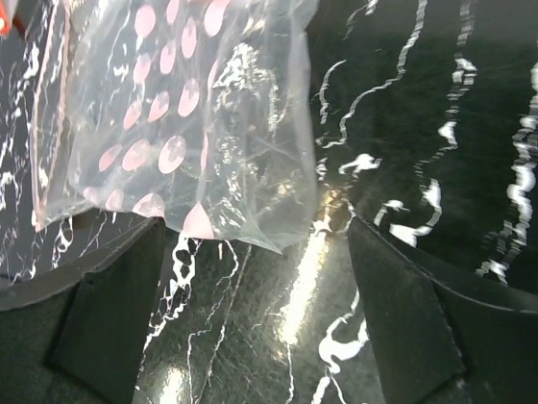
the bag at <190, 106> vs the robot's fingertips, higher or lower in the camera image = higher
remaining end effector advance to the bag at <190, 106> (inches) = 5.9
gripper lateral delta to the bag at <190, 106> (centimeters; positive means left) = +5.2
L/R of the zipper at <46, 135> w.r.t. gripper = left
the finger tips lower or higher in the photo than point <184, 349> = higher
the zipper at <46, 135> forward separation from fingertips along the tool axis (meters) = 0.214
